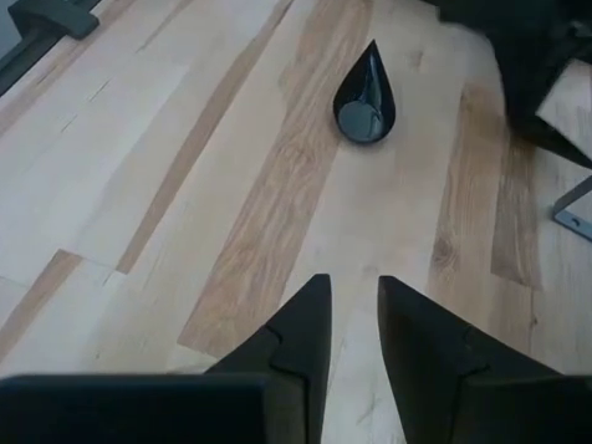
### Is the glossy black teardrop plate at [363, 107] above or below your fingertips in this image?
Above

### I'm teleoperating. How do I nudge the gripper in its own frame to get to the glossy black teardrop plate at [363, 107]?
Right by 2.6cm, up by 2.8cm, forward by 23.7cm

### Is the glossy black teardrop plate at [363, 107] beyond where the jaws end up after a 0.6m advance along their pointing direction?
No

